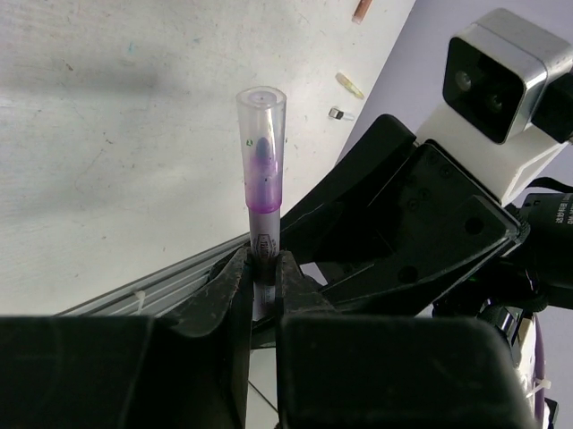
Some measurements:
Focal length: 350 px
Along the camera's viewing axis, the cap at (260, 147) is 10.1 cm out.
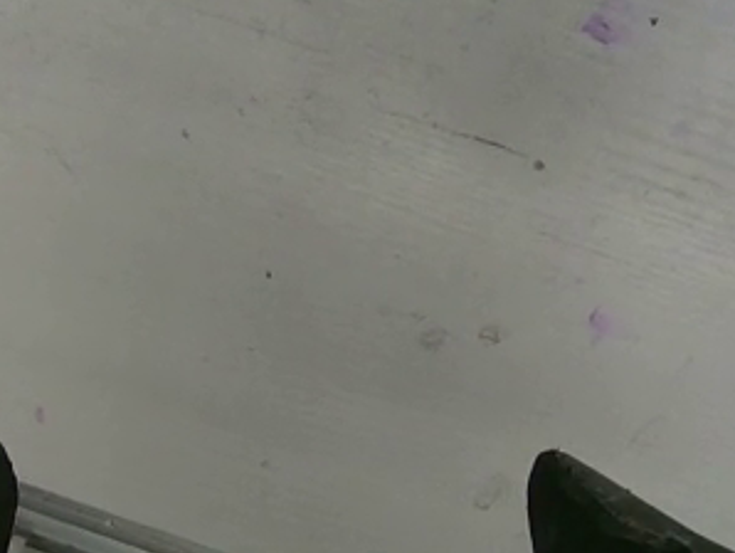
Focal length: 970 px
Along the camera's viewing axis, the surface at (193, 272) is 26.9 cm out.
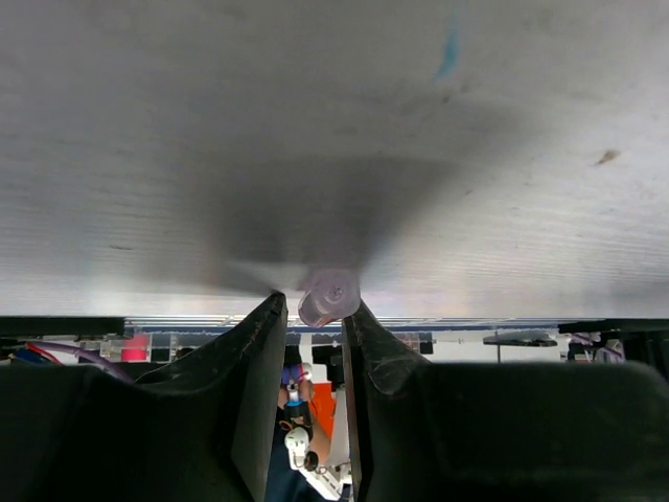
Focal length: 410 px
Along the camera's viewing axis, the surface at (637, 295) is 18.3 cm out.
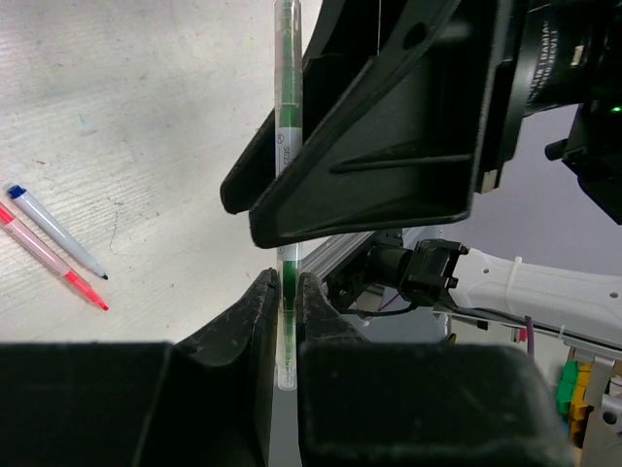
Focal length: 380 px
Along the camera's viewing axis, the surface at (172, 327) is 34.5 cm out.
